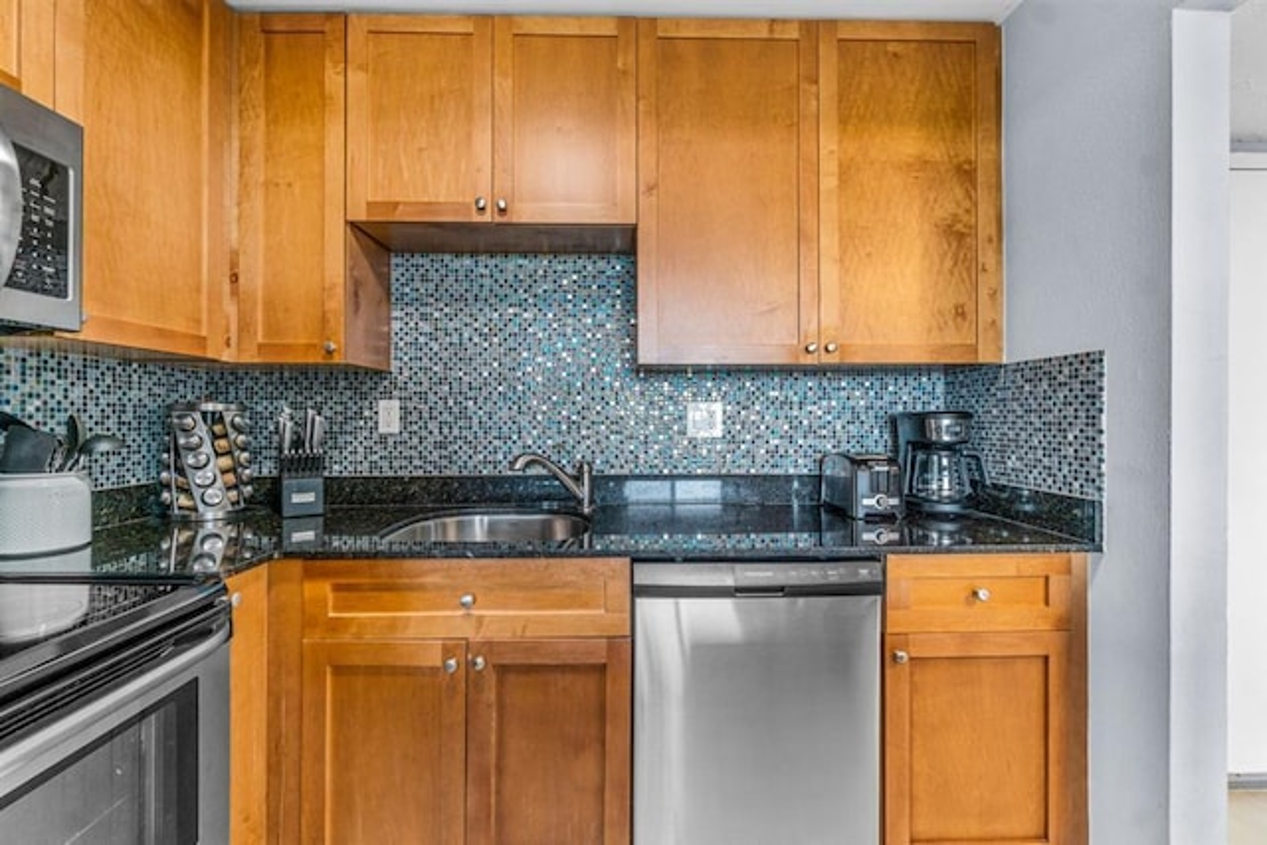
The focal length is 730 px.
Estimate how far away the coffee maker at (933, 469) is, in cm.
207.2
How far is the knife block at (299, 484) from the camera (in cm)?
195.9
